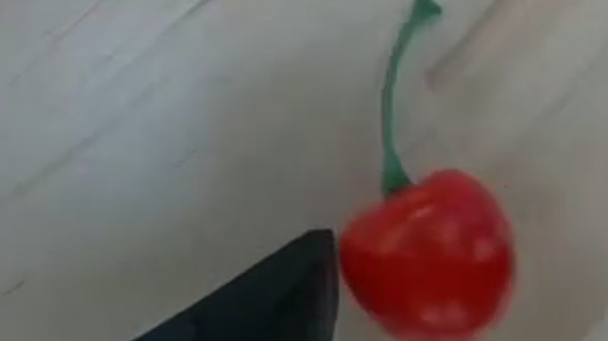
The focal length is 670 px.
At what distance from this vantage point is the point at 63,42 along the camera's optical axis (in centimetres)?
10.5

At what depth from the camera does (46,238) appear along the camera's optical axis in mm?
106

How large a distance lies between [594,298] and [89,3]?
9.5cm

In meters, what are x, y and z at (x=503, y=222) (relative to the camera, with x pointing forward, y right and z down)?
(0.106, 0.033, 0.008)

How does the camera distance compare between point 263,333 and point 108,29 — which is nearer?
point 263,333

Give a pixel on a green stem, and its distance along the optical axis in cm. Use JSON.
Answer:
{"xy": [389, 118], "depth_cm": 10.8}

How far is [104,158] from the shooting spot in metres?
0.106

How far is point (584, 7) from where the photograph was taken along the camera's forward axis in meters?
0.108

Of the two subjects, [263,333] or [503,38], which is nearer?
[263,333]

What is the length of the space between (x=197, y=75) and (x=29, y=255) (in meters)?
0.036

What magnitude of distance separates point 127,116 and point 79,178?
0.038ft

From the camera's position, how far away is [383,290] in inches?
3.97

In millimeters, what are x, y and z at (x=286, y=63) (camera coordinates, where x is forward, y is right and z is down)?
(106, -2, -17)

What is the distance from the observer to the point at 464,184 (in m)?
0.105

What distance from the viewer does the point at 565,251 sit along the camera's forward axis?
0.111 metres

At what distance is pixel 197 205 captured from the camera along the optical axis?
107 millimetres

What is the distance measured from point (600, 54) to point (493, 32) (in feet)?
0.066
